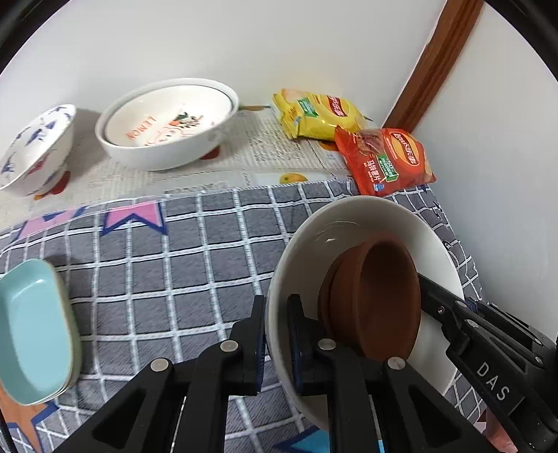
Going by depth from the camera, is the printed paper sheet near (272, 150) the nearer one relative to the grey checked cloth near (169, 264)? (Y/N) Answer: N.
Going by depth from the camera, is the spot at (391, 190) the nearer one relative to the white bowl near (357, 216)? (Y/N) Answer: N.
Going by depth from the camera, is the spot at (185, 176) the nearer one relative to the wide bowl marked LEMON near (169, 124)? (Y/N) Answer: Y.
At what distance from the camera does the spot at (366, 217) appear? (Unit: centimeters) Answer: About 12.2 centimeters.
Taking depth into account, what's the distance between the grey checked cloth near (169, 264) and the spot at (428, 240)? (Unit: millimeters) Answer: About 216 millimeters.
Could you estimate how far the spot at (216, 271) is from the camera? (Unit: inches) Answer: About 8.2 inches.
